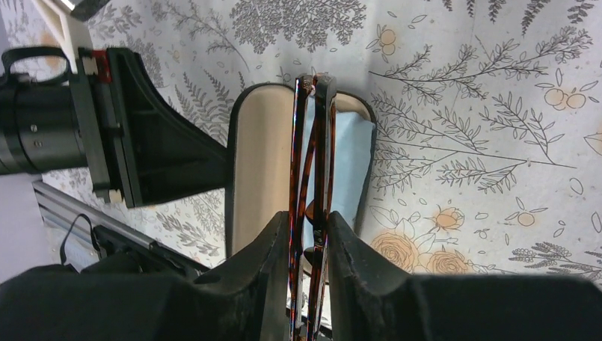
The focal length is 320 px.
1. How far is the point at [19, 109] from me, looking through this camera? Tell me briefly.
19.5cm or so.
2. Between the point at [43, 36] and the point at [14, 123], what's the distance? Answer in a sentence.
I get 34.2cm.
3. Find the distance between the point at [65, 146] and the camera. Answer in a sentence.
It's about 20.4cm away.
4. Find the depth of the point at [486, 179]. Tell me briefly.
Close to 20.8cm.
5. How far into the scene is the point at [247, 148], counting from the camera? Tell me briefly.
Close to 22.5cm.
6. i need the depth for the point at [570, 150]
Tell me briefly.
18.1cm.
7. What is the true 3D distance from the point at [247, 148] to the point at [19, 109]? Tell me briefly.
Somewhere around 13.4cm.
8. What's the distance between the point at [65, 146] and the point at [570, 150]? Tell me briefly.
Close to 30.4cm.
